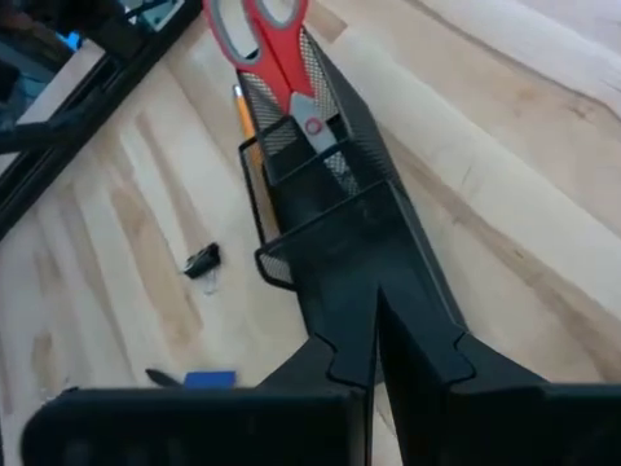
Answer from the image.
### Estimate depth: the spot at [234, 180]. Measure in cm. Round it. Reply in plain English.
The distance between the lens and the spot at [234, 180] is 40 cm.

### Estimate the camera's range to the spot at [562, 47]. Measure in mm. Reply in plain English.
The spot at [562, 47] is at a depth of 272 mm.

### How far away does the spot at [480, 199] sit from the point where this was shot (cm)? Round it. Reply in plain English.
Looking through the camera, the spot at [480, 199] is about 27 cm away.

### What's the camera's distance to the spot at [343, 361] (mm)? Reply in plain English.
The estimated depth of the spot at [343, 361] from the camera is 64 mm.

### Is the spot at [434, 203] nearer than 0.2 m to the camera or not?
No.

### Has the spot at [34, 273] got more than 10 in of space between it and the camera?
Yes.

